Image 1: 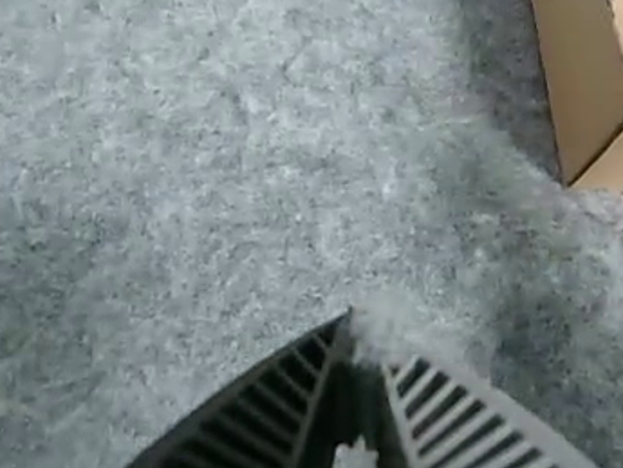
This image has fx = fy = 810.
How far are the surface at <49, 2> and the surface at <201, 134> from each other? Around 6.2 centimetres.
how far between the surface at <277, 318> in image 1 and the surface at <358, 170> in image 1 My estimate is 5.2 centimetres.
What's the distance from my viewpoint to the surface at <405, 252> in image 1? It's about 22.9 centimetres away.
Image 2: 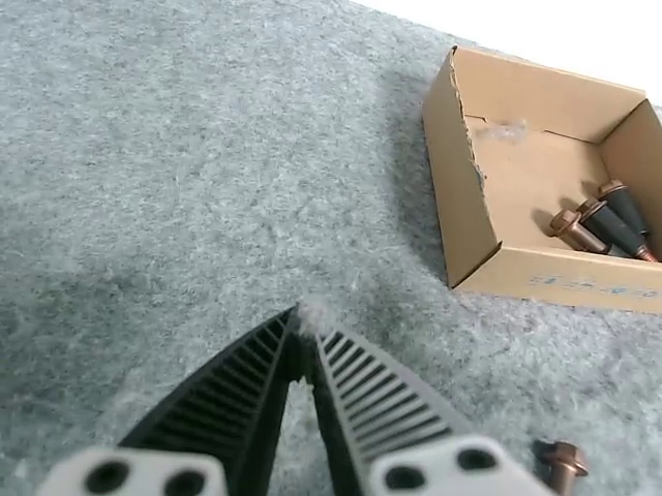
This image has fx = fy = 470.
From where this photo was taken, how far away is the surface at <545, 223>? It's about 30.0 centimetres away.
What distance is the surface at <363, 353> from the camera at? 10.5 centimetres or so.
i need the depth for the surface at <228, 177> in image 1 Looks like 23.3 centimetres.
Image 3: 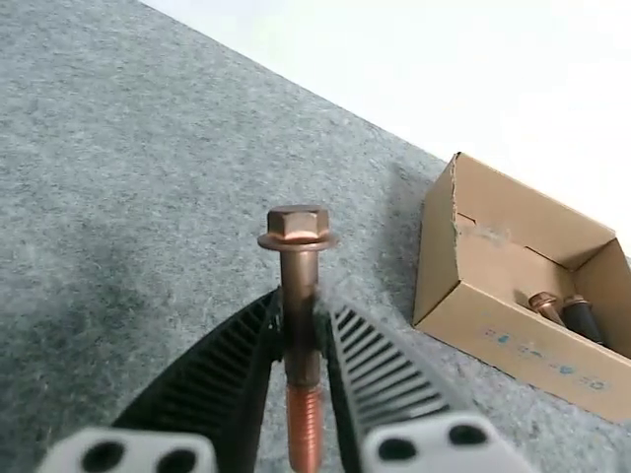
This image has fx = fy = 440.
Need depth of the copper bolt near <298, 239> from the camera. About 10.9 centimetres.
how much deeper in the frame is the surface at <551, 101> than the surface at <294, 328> Estimated 28.0 centimetres.
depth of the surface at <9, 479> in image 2 The surface at <9, 479> in image 2 sits about 16.7 centimetres away.
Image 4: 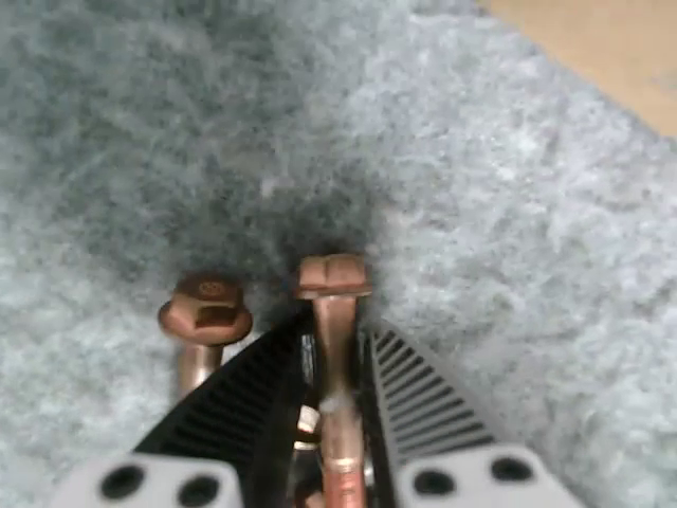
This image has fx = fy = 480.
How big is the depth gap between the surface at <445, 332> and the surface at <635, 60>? My estimate is 3.9 centimetres.
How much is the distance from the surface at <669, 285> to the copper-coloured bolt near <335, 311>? It comes to 9.0 centimetres.
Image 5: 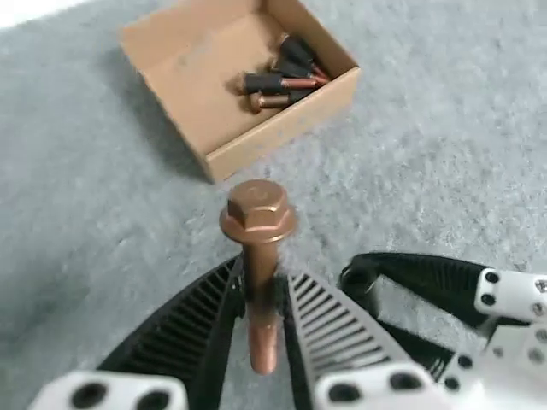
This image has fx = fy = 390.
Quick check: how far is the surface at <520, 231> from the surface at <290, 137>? 20.4 centimetres or so.
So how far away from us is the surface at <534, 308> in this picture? The depth is 15.1 centimetres.
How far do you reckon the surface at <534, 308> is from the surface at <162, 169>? They're about 28.4 centimetres apart.
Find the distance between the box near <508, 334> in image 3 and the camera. It's roughly 25.8 centimetres from the lens.
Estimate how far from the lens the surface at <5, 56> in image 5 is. It's roughly 38.3 centimetres from the lens.
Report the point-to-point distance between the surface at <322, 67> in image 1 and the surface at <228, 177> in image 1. About 4.9 centimetres.
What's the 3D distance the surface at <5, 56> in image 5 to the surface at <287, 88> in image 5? Around 28.6 centimetres, point to point.
